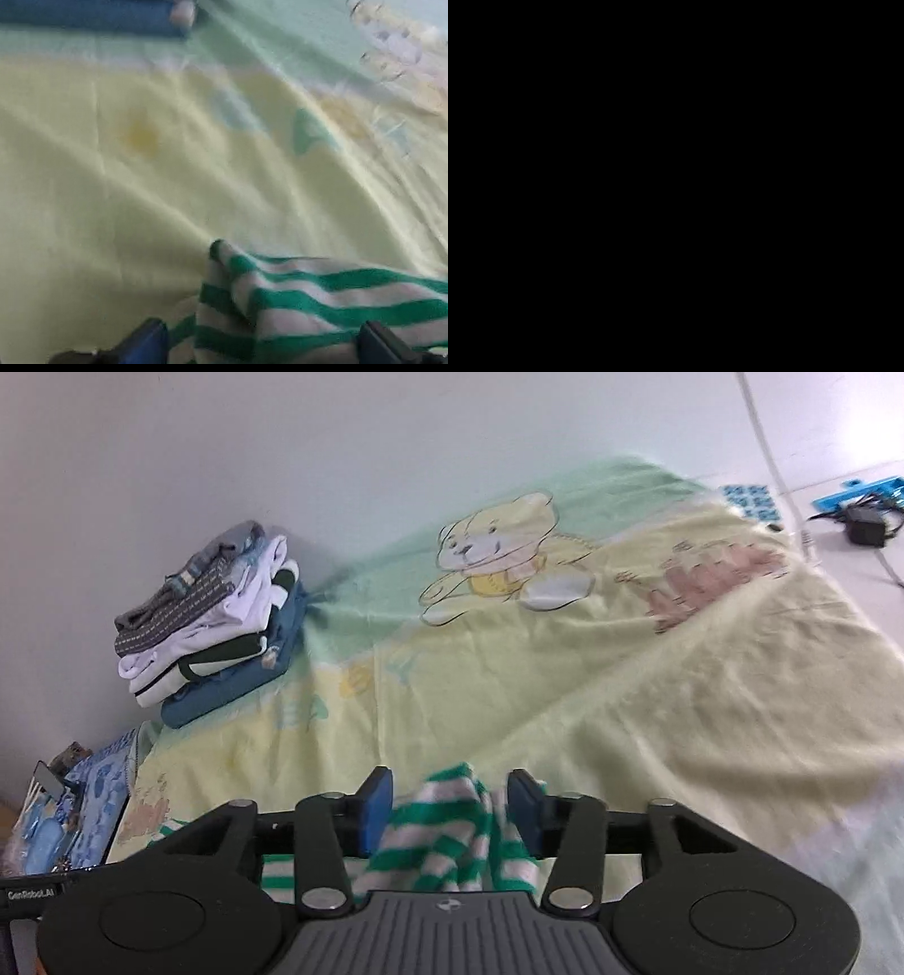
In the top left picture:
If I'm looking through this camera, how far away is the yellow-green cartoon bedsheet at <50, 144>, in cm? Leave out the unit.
25.8
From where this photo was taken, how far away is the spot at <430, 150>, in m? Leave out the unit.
0.374
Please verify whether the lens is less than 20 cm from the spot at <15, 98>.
no
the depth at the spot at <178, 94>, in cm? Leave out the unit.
32.1
